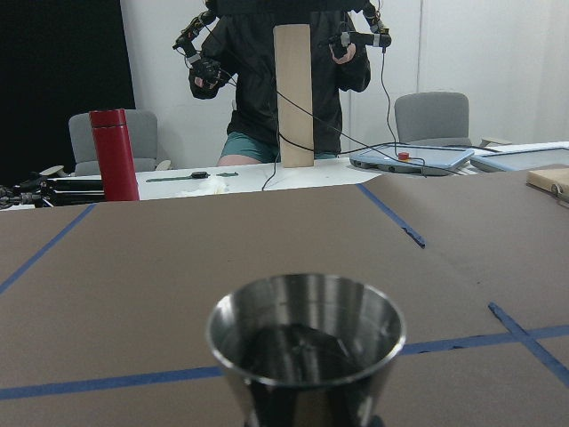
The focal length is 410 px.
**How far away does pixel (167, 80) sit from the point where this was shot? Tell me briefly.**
The distance from the camera to pixel (167, 80) is 91.2 inches.

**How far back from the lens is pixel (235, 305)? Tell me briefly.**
Pixel (235, 305) appears at a camera distance of 4.5 inches.

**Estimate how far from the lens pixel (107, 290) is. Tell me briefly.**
The distance between the lens and pixel (107, 290) is 14.5 inches.

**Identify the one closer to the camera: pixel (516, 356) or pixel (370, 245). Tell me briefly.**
Of pixel (516, 356) and pixel (370, 245), the camera is closer to pixel (516, 356).

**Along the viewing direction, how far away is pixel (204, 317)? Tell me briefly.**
The estimated depth of pixel (204, 317) from the camera is 12.6 inches.

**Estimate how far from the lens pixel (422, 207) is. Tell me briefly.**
Looking through the camera, pixel (422, 207) is about 20.8 inches away.

